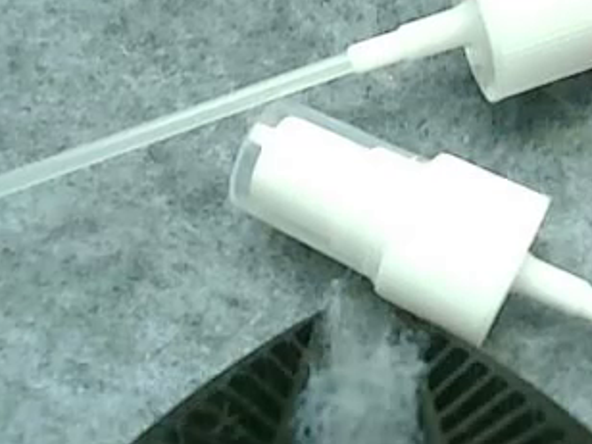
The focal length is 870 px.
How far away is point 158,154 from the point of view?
0.137 metres

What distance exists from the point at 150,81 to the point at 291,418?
5.8 cm

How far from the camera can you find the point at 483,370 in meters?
0.113

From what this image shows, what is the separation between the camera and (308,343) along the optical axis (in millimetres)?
124

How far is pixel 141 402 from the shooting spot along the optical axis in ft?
0.447

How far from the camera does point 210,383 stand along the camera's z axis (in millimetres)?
115

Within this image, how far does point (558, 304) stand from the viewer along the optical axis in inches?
4.43

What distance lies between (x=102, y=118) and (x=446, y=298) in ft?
0.207

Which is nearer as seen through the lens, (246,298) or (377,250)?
(377,250)

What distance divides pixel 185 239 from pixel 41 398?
33 millimetres

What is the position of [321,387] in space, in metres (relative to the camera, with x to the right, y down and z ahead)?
(0.004, 0.023, 0.123)

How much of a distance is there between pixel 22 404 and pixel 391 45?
79 mm

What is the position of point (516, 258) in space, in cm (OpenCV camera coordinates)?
(2.7, 0.5, 10.6)

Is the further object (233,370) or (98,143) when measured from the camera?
(98,143)

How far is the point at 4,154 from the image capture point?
0.464ft

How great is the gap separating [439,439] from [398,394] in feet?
0.064

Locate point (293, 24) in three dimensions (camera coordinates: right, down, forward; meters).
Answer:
(0.000, -0.031, 0.134)

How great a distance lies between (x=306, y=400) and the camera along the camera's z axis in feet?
0.383

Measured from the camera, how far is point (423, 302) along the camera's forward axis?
0.111 meters

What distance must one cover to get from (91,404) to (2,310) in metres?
0.020
